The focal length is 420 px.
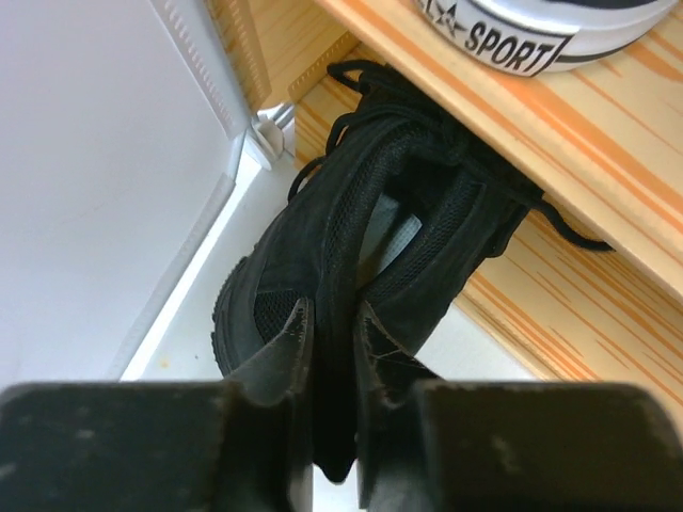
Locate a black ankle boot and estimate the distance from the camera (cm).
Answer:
[353,235], 13.2 cm

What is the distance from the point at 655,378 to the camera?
22.0 cm

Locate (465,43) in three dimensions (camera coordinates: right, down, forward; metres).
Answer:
(0.030, -0.051, 0.098)

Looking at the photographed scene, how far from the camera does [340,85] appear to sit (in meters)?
0.241

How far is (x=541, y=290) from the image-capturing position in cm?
22.8

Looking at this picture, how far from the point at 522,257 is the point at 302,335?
0.547 ft

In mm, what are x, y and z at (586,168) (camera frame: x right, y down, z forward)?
(56, -21, 95)

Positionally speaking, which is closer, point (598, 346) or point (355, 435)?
point (355, 435)

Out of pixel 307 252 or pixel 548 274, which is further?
pixel 548 274

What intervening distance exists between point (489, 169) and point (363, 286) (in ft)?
0.195

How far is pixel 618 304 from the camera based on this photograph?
0.742ft

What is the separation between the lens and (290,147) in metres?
0.247

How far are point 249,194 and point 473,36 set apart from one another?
17.5cm

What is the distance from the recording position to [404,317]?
14.9 centimetres

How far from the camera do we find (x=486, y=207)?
15.2 centimetres

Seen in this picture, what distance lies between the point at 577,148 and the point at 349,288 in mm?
72

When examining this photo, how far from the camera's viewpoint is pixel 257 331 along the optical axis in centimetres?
15.0

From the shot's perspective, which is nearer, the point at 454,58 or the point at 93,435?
the point at 93,435

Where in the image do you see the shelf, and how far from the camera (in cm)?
(555, 160), 9.5 cm
